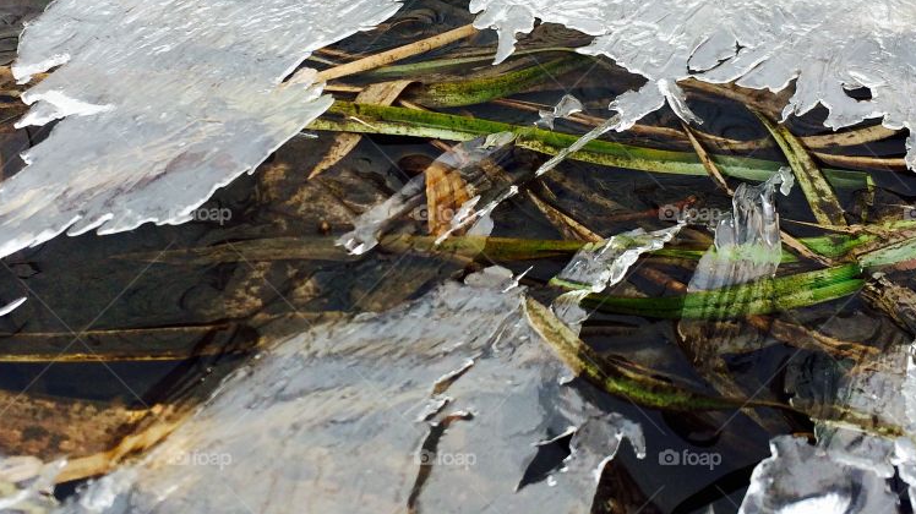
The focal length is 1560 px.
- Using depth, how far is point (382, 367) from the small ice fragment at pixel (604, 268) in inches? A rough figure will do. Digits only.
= 3
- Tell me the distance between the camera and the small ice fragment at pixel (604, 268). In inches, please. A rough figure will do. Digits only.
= 18
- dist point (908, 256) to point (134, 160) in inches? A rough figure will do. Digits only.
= 9
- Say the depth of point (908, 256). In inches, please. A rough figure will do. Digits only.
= 19
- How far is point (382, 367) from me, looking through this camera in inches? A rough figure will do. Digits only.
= 17
